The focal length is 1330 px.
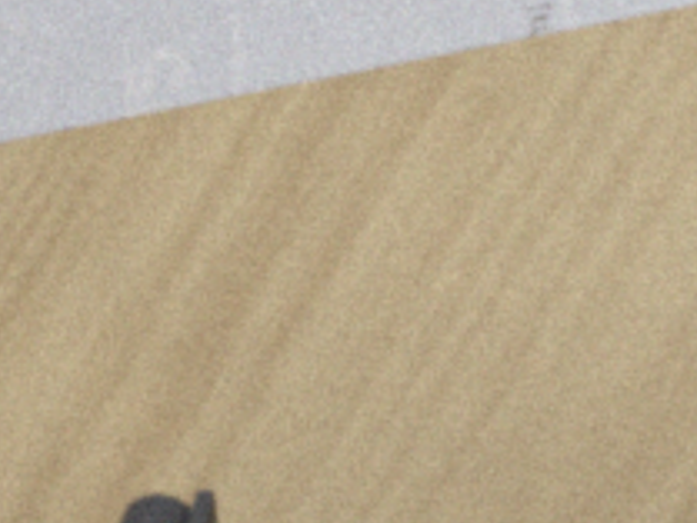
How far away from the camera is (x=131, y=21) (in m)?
0.172

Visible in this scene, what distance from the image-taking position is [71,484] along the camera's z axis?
0.161 m

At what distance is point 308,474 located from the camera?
150mm

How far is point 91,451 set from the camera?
161 millimetres

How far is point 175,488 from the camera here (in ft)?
0.512
